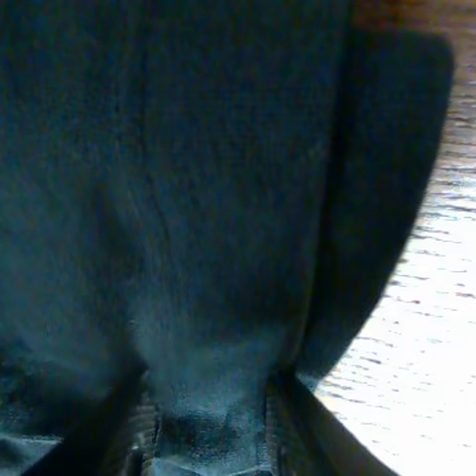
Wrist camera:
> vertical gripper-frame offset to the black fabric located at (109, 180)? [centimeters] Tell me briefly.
Looks like 4.8 centimeters up.
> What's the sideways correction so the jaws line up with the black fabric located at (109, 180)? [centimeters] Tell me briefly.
Approximately 1.8 centimeters to the left.
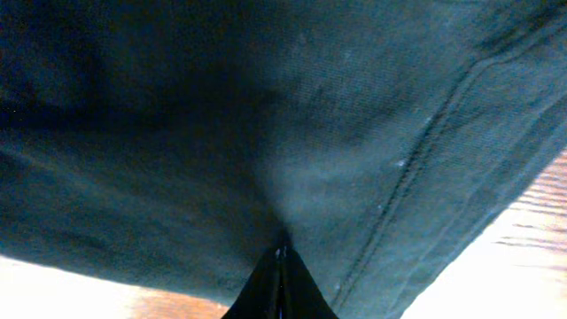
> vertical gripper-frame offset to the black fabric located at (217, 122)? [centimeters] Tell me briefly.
Looks like 4.4 centimeters up.
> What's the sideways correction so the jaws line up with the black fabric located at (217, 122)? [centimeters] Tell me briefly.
Approximately 1.9 centimeters to the left.
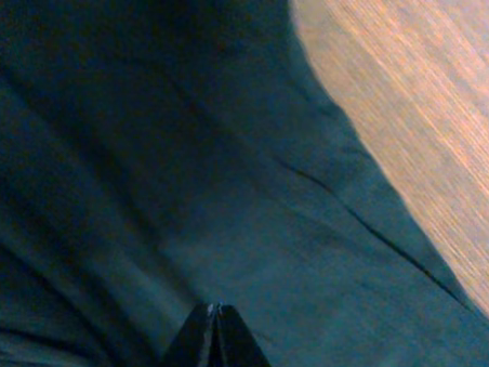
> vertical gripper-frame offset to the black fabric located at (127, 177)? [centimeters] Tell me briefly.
Looks like 2.0 centimeters up.
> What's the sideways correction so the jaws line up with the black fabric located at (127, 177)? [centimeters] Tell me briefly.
Approximately 3.5 centimeters to the left.
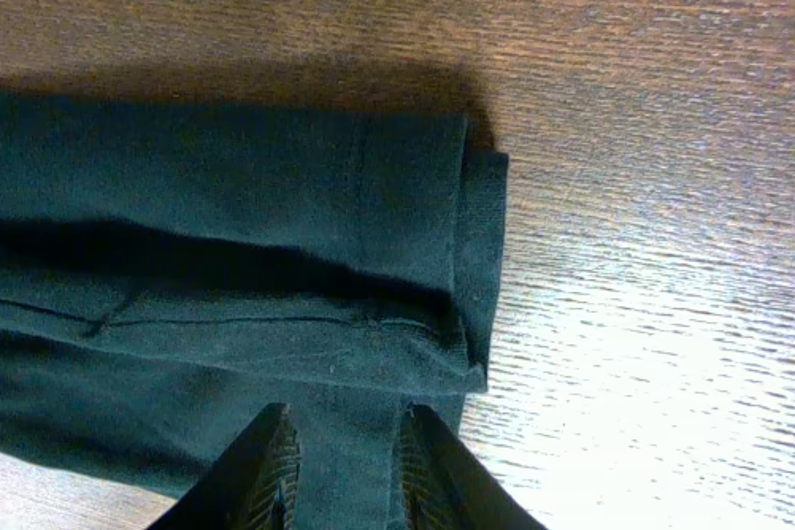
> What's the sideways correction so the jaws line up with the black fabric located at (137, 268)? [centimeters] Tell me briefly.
Approximately 6.1 centimeters to the left.
